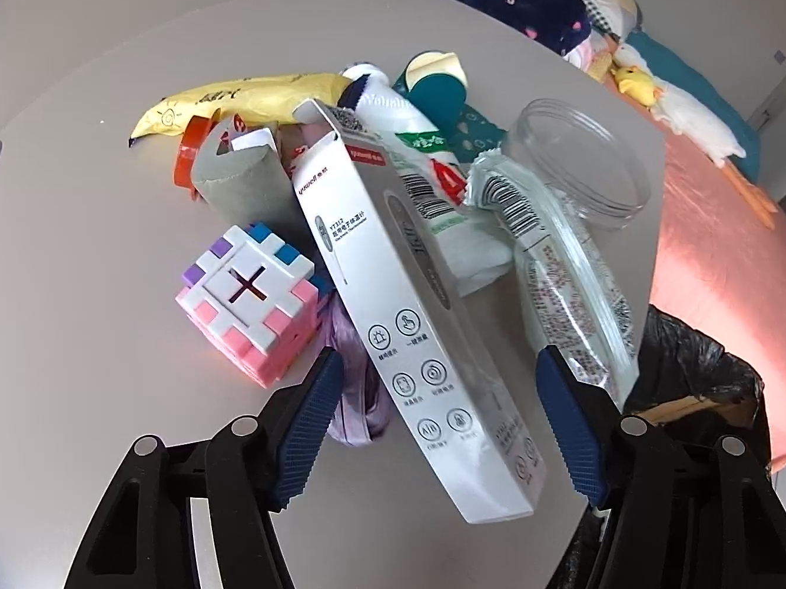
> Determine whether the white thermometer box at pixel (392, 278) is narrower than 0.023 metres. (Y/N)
N.
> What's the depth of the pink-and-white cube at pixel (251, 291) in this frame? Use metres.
Maybe 0.098 metres.
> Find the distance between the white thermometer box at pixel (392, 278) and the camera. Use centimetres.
10.5 centimetres, roughly.
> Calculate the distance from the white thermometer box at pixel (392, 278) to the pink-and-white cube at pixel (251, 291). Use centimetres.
It comes to 4.3 centimetres.
